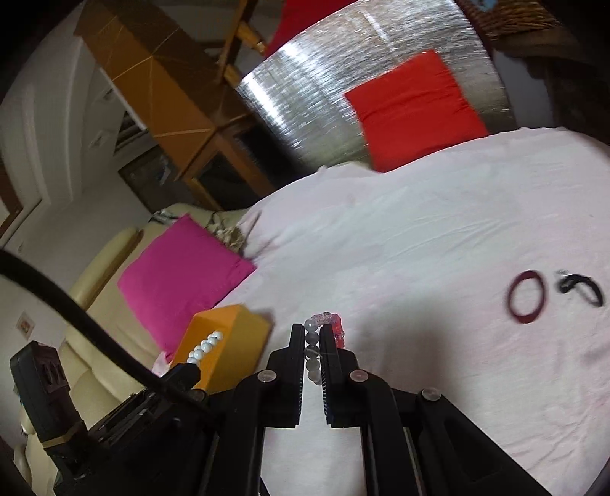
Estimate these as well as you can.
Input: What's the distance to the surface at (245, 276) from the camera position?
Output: around 64.6 cm
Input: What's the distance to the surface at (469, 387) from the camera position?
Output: around 14.1 cm
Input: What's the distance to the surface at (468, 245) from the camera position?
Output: around 23.9 cm
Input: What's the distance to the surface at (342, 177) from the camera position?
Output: around 59.8 cm
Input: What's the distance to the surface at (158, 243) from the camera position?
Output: around 67.2 cm
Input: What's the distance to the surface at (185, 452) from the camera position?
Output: around 4.2 cm
